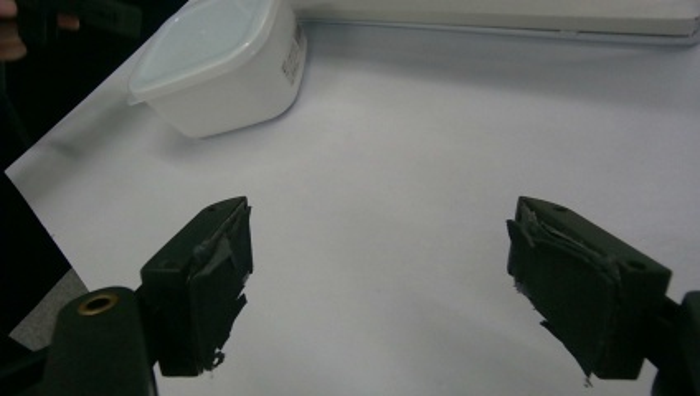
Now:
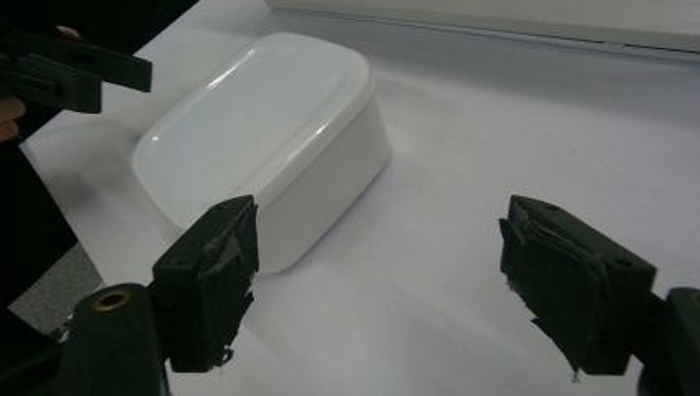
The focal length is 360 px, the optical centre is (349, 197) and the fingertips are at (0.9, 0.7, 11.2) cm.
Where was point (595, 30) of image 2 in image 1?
[550, 19]
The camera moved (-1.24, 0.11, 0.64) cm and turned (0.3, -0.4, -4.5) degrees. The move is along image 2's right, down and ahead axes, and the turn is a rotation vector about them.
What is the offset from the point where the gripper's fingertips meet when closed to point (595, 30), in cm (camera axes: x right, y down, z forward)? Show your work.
Match in image 1: (550, 19)
Lens distortion: small
Corrected for the turn = (550, 19) rotated by (-0.3, 0.4, 4.5) degrees = (566, 37)
Parallax in x = 566 − 595 = -29 px
Pixels from centre = 566 − 349 = 217 px
Depth = (focal length × move right − pixels from centre × move ahead) ÷ parallax = (360 × (-1.24) − 217 × 0.64) ÷ (-29) = (-446.4 − 138.88) ÷ (-29) = -585.28 ÷ (-29) = 20.2 cm
Right of the camera ≈ 13.9 cm
Down from the camera ≈ -9.5 cm
From the fingertips = (right, down, depth) − fingertips = (13.9, -9.5, 20.2) − (0.9, 0.7, 11.2) = (13.0, -10.2, 9.0) cm
Would closing now pinch that exact spot? no
